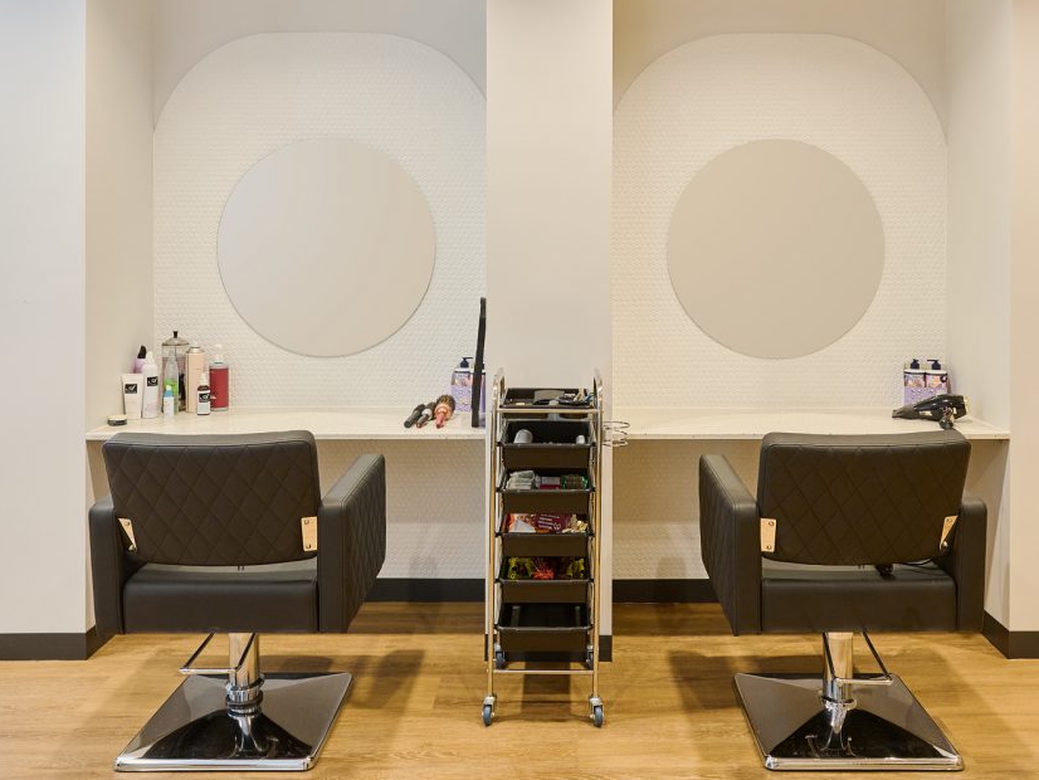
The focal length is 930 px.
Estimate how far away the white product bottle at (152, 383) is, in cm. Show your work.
Endpoints: (151, 356), (151, 418)
Physical span ≈ 21.4 cm
Span in the image = 418 − 356 = 62 px
Depth = focal length × physical span ÷ span in the image = 930 × 21.4 ÷ 62 = 321.0 cm
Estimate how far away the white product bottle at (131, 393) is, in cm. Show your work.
Endpoints: (132, 373), (132, 419)
Physical span ≈ 15.5 cm
Span in the image = 419 − 373 = 46 px
Depth = focal length × physical span ÷ span in the image = 930 × 15.5 ÷ 46 = 313.4 cm
